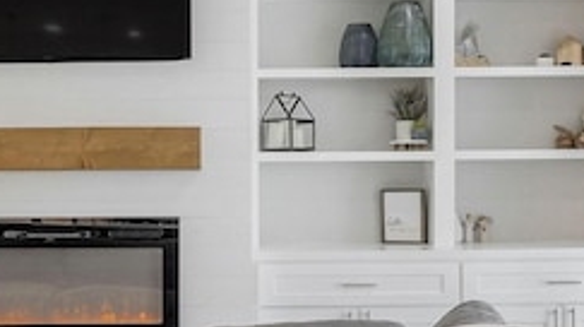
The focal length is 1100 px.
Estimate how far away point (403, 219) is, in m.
4.926
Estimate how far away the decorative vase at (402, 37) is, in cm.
478.5
